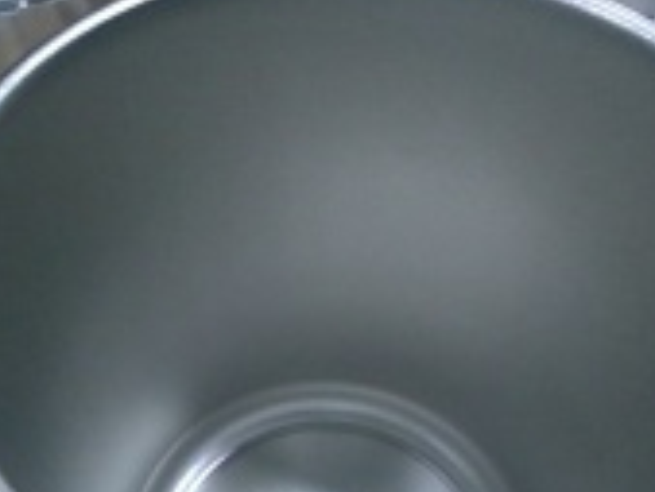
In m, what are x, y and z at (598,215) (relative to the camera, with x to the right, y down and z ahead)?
(0.031, -0.003, 0.100)

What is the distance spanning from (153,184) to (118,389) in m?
0.026

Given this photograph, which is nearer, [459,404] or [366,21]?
[366,21]

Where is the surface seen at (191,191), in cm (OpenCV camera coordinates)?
(-1.7, -0.6, 10.3)

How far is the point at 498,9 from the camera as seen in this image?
0.317 ft

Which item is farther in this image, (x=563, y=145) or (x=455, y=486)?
(x=455, y=486)

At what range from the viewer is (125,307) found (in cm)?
10.1

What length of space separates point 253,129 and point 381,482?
0.056m

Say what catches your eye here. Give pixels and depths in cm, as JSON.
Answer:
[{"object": "steel mug", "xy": [385, 373], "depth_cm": 12.7}]

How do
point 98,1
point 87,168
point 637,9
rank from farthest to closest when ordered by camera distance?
point 637,9 > point 98,1 > point 87,168

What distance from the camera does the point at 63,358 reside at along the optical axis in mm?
92

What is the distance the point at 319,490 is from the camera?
0.401 feet

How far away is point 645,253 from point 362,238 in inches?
1.45

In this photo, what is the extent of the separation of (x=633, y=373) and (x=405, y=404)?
3.9cm

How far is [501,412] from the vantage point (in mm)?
118

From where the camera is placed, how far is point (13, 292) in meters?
0.083

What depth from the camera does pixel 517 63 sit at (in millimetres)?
99

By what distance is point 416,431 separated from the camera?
0.127 meters
